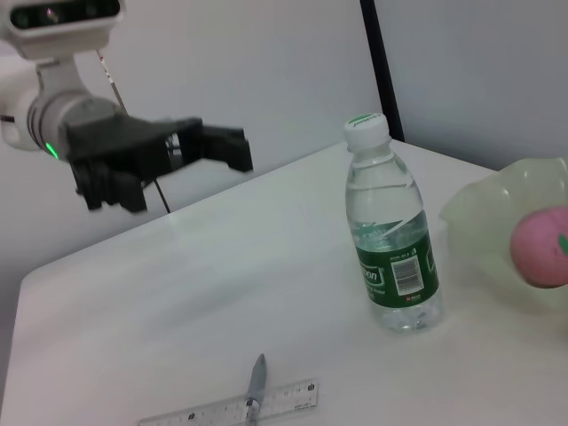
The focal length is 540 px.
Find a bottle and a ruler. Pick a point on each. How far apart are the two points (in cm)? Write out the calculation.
Bottle: pixel (390, 240), depth ≈ 40.1 cm
Ruler: pixel (231, 407), depth ≈ 41.6 cm
Gap in the image plane ≈ 17.7 cm
Depth gap = 41.6 − 40.1 = 1.5 cm
Total distance = √(gap in the image plane² + depth gap²) = √(17.7² + 1.5²) = 17.8 cm
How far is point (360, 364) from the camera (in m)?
0.42
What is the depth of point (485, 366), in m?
0.39
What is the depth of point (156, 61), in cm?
76.6
